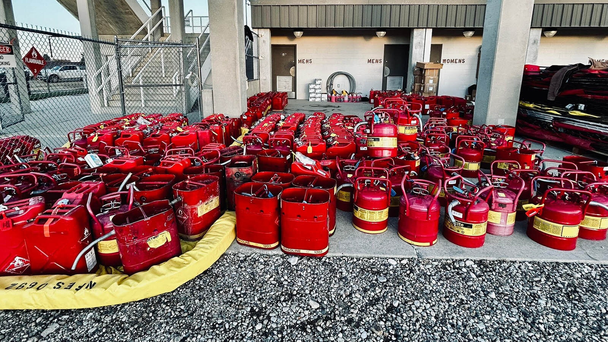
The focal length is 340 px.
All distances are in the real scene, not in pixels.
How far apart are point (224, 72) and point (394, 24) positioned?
30.1 ft

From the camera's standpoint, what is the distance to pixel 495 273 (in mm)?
2963

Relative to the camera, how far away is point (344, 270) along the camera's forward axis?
9.90 ft

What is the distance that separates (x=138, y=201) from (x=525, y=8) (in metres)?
8.42

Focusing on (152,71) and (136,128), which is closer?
(136,128)

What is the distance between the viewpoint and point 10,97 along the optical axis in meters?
10.7

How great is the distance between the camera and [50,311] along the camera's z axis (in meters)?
2.52

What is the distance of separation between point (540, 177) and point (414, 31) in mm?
13399

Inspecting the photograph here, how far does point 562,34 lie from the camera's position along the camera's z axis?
52.4 ft

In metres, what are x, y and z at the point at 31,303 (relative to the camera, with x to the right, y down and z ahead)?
(-1.99, 0.97, 2.49)

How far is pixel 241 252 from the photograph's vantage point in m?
3.30

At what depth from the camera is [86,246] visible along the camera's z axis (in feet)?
9.09

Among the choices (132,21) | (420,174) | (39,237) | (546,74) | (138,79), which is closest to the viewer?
(39,237)

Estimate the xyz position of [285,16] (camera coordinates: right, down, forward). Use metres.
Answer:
(-0.78, -6.71, 14.76)

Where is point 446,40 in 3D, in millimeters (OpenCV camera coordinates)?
(6994, -6434, 16703)

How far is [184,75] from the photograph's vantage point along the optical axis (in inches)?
485

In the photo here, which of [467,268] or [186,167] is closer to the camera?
[467,268]

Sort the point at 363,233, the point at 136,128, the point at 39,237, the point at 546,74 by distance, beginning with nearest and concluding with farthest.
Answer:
the point at 39,237
the point at 363,233
the point at 136,128
the point at 546,74

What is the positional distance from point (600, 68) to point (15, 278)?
9.98m

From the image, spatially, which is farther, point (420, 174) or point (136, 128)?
point (136, 128)

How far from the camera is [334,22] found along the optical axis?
585 inches

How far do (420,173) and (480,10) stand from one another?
13.0m

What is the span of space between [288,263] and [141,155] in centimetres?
322
